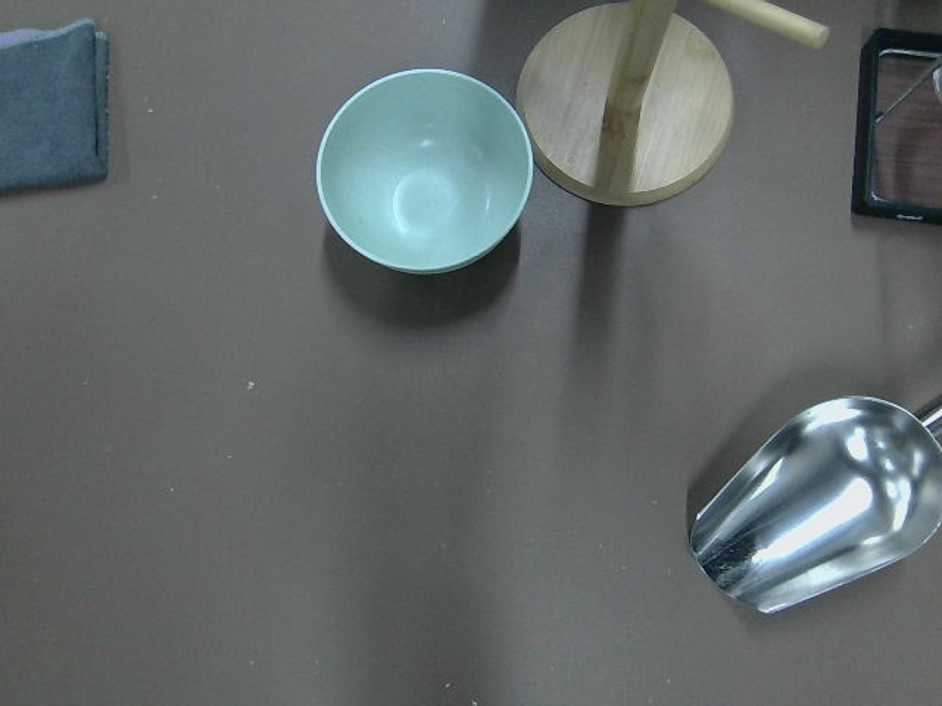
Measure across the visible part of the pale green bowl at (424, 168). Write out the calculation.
Actual size ≈ 13.4 cm
Edges: (315, 172), (533, 172)
Size in pixels = 533 - 315 = 218 px
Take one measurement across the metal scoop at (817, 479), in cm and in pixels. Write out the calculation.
Actual size ≈ 9.8 cm
Edges: (791, 420), (861, 577)
Size in pixels = sqrt((861 - 791)^2 + (577 - 420)^2) = 172 px
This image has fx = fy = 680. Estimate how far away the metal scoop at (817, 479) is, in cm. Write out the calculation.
Depth = focal length * actual size / size in pixels = 680 * 9.8 / 172 = 38.7 cm
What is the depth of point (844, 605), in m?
0.412
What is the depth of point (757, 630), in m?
0.412
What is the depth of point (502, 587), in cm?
42.4
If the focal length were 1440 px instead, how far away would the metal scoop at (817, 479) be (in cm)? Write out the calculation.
Depth = focal length * actual size / size in pixels = 1440 * 9.8 / 172 = 82.0 cm
